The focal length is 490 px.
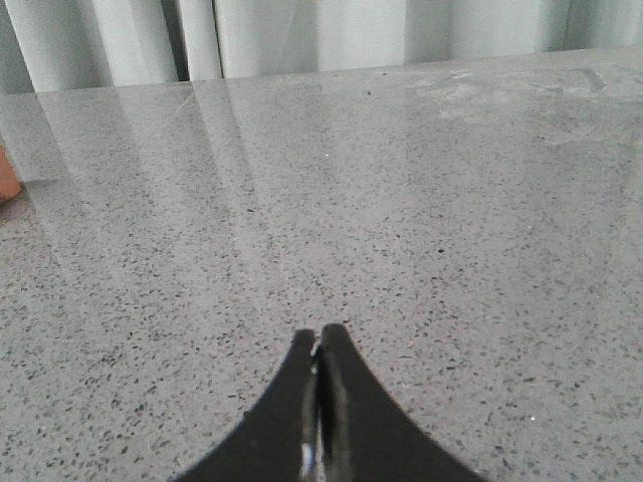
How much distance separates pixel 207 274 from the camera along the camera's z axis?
263 mm

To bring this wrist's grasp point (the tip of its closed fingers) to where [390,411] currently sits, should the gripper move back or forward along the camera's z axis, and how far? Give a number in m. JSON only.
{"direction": "back", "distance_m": 0.038}

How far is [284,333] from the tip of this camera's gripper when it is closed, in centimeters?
10.4

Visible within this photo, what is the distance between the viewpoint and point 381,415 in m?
0.076

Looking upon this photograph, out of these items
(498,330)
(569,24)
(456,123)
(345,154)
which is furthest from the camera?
(569,24)

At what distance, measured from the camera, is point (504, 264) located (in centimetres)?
24.8

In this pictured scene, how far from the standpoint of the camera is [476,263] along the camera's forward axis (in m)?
0.251

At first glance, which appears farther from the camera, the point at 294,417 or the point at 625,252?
the point at 625,252

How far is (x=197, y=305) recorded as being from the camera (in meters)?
0.241

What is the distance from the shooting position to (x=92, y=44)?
2.135 ft

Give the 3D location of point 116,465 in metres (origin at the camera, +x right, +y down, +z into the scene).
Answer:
(-0.069, 0.081, 0.171)

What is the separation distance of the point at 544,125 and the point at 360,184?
0.174 m

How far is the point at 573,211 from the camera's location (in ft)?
0.935

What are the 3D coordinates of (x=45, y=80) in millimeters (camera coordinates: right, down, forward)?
(-357, -195, 654)

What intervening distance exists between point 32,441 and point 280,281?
121 mm

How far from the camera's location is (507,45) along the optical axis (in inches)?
24.25

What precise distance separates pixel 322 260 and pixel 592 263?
0.133 meters

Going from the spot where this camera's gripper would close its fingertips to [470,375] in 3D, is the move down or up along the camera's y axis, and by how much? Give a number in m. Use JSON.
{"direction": "down", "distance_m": 0.024}

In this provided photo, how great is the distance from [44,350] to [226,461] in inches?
7.66

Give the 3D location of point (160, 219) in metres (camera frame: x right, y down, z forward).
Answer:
(-0.103, -0.006, 0.322)

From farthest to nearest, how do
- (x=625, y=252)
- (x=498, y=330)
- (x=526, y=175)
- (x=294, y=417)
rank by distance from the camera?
(x=526, y=175) > (x=625, y=252) > (x=498, y=330) > (x=294, y=417)

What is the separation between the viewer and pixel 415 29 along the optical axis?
607mm

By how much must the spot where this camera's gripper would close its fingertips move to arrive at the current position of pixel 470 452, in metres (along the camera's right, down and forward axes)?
(0.047, 0.041, 0.046)

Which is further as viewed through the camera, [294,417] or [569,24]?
[569,24]

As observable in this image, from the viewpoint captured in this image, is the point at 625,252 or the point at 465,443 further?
the point at 625,252

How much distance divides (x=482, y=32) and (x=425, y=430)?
56.1 cm

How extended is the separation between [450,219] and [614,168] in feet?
0.414
